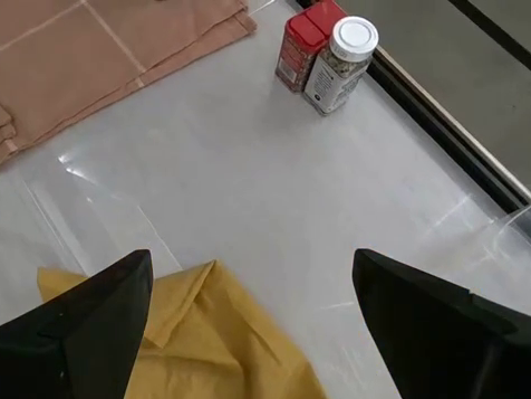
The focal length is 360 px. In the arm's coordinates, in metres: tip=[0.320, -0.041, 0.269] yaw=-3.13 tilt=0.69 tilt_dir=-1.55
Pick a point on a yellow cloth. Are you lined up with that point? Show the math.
Yellow cloth: pixel (219, 357)
Spot straight below the gripper: (236, 308)
Gap right in the picture ≈ -0.017 m
Gap up in the picture ≈ -0.044 m
Picture right, in the arm's axes = (cos(yaw), sin(yaw)) = (cos(-3.13), sin(-3.13)) = (-1.000, -0.012)
Picture up, in the arm's axes = (-sin(yaw), cos(yaw)) = (0.012, -1.000)
Move = gap right * picture right + gap up * picture up = -0.017 * (-1.000, -0.012) + (-0.044) * (0.012, -1.000) = (0.016, 0.044) m
Goal = tip + move = (0.320, -0.041) + (0.016, 0.044) = (0.336, 0.003) m
Length of the move = sqrt(0.016^2 + 0.044^2) = 0.047 m
Lined up (within 0.02 m)? 0.047 >= 0.02, so no
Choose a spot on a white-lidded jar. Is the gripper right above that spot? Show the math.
White-lidded jar: pixel (343, 60)
Spot straight below the gripper: (236, 308)
Gap right in the picture ≈ 0.108 m
Gap up in the picture ≈ 0.233 m
Picture right, in the arm's axes = (cos(yaw), sin(yaw)) = (cos(-3.13), sin(-3.13)) = (-1.000, -0.012)
Picture up, in the arm's axes = (-sin(yaw), cos(yaw)) = (0.012, -1.000)
Move = gap right * picture right + gap up * picture up = 0.108 * (-1.000, -0.012) + 0.233 * (0.012, -1.000) = (-0.105, -0.234) m
Goal = tip + move = (0.320, -0.041) + (-0.105, -0.234) = (0.215, -0.275) m
Length of the move = sqrt((-0.105)^2 + (-0.234)^2) = 0.256 m
Lined up (within 0.02 m)? 0.256 >= 0.02, so no
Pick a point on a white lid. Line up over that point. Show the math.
White lid: pixel (355, 35)
Spot straight below the gripper: (236, 308)
Gap right in the picture ≈ 0.116 m
Gap up in the picture ≈ 0.249 m
Picture right, in the arm's axes = (cos(yaw), sin(yaw)) = (cos(-3.13), sin(-3.13)) = (-1.000, -0.012)
Picture up, in the arm's axes = (-sin(yaw), cos(yaw)) = (0.012, -1.000)
Move = gap right * picture right + gap up * picture up = 0.116 * (-1.000, -0.012) + 0.249 * (0.012, -1.000) = (-0.113, -0.250) m
Goal = tip + move = (0.320, -0.041) + (-0.113, -0.250) = (0.207, -0.291) m
Length of the move = sqrt((-0.113)^2 + (-0.250)^2) = 0.274 m
Already lined up (within 0.02 m)? 0.274 >= 0.02, so no
